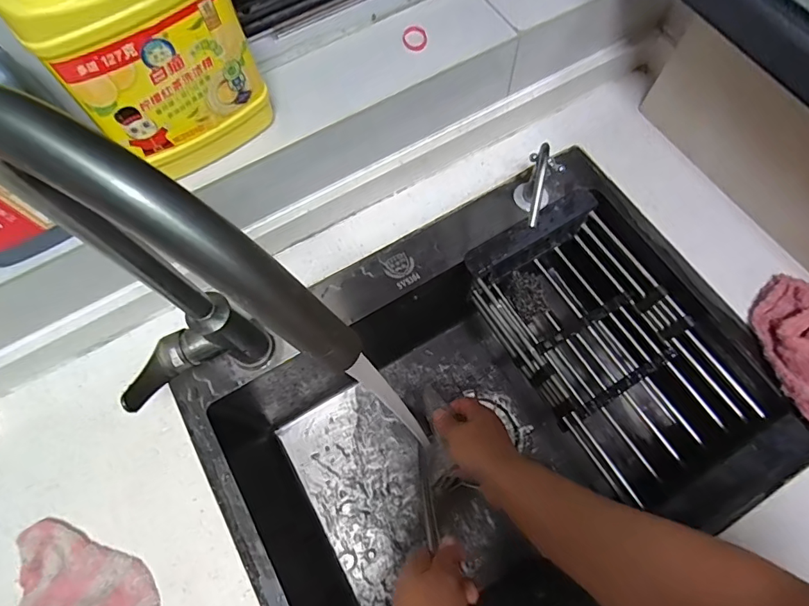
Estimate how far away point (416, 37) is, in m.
0.524
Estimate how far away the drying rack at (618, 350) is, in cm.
58.2
